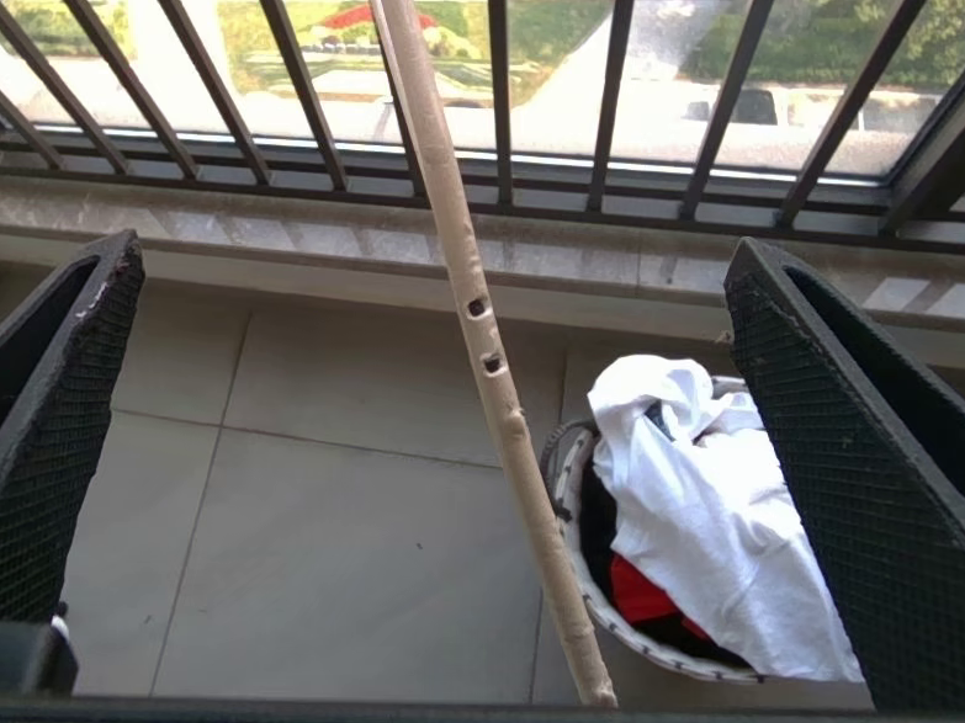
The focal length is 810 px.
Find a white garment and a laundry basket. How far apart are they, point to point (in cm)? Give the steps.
White garment: pixel (712, 537), depth ≈ 90.4 cm
Laundry basket: pixel (695, 666), depth ≈ 92.0 cm
Gap across the image ≈ 15.5 cm
Depth gap = 92.0 − 90.4 = 1.6 cm
Distance = √(gap across the image² + depth gap²) = √(15.5² + 1.6²) = 15.6 cm
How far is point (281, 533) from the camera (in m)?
1.42
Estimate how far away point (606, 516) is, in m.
1.07
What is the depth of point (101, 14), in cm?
102.9
